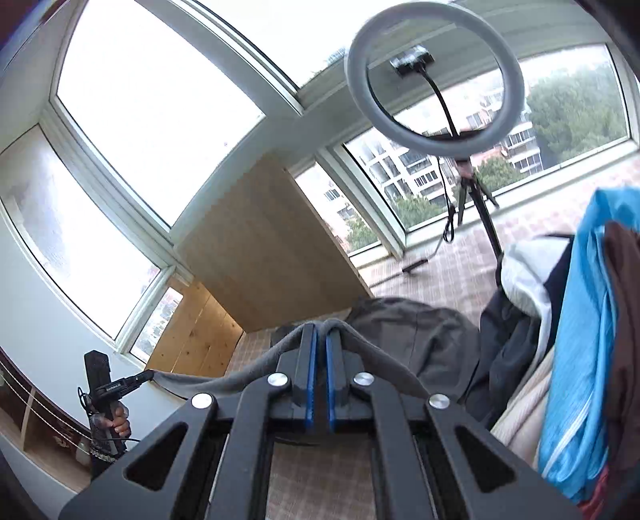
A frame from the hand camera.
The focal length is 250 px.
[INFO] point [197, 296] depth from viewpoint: 88.7 centimetres
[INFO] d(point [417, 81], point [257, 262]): 55.8 centimetres
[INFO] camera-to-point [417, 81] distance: 30.6 centimetres
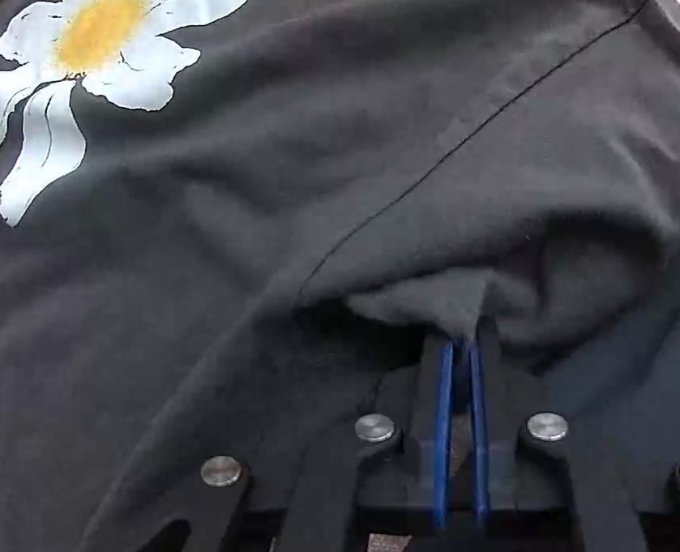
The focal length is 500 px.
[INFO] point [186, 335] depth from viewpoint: 15.9 centimetres
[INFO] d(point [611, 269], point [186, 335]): 13.2 centimetres
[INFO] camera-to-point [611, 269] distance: 12.6 centimetres
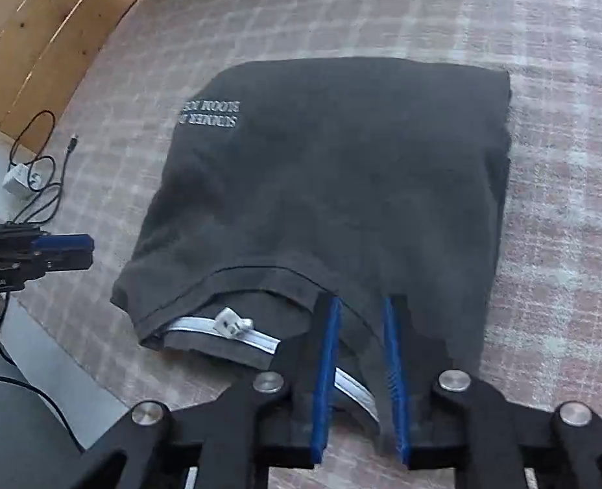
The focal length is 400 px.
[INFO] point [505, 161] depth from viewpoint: 22.6 centimetres
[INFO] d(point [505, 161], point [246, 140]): 17.9 centimetres
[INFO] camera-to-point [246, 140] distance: 27.9 centimetres
